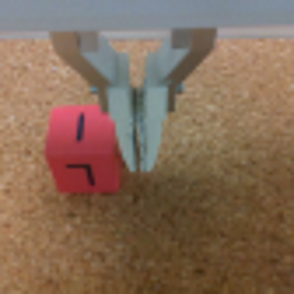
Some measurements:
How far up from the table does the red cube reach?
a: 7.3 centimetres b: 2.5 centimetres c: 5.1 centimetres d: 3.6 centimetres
d: 3.6 centimetres
